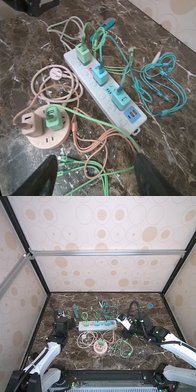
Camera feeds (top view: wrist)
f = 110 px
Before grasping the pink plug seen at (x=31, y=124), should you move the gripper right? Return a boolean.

False

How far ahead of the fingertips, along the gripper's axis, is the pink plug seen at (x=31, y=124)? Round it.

11 centimetres.

